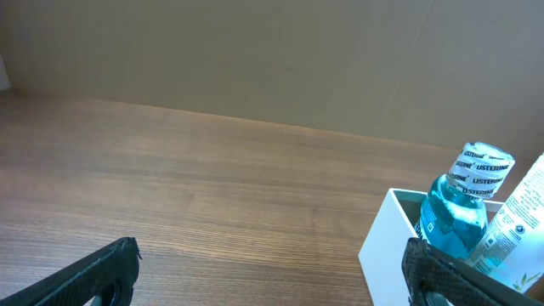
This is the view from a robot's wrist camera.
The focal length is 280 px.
Prompt: If the end effector travels 40mm straight along where it's pointed, does it stop short of the bottle located at (463, 208)? (Y/N)
Response: Y

Prompt: I want to know the distance between the gripper fingertips and the tube located at (518, 216).
Response: 254mm

Prompt: Tell me if the bottle located at (463, 208) is further right than the fingers. (Y/N)
Response: Y

